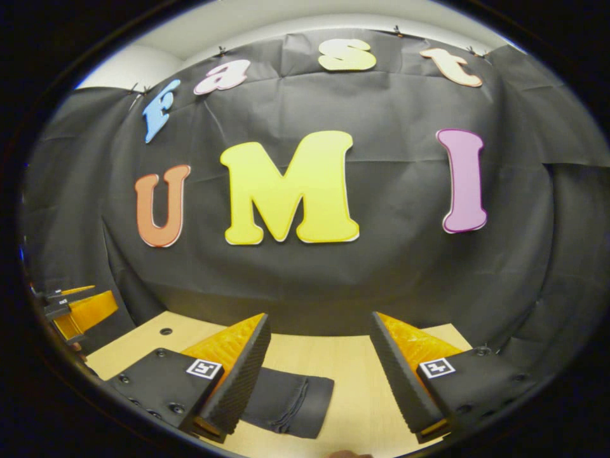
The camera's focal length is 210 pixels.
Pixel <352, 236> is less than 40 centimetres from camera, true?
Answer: No.
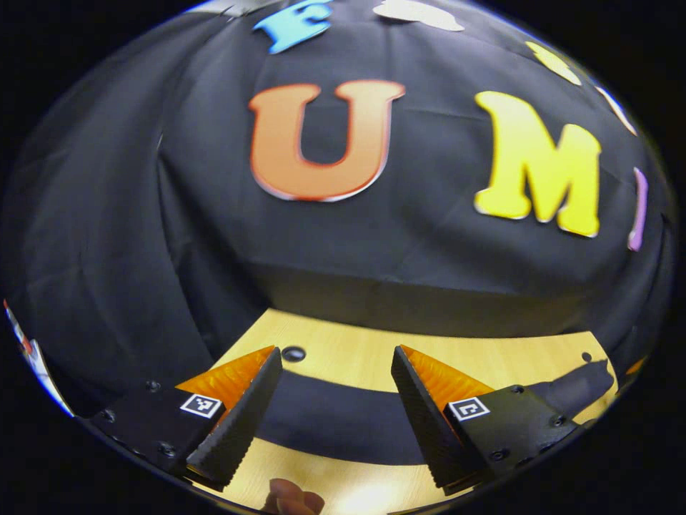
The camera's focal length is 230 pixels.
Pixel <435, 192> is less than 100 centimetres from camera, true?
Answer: Yes.
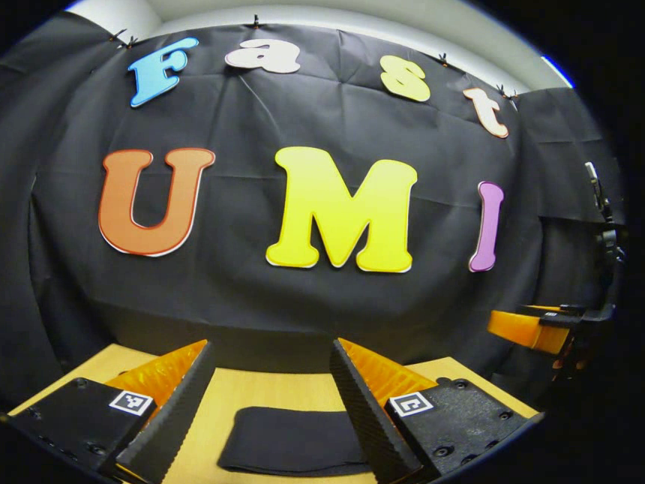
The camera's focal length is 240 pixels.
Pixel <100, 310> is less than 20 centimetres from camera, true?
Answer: No.
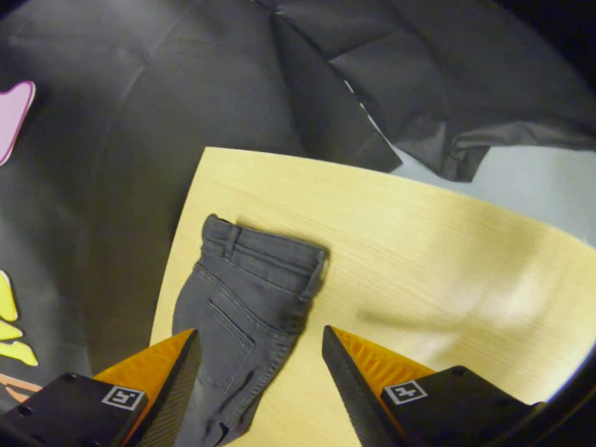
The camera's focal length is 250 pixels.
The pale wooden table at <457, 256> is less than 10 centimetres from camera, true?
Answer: No.
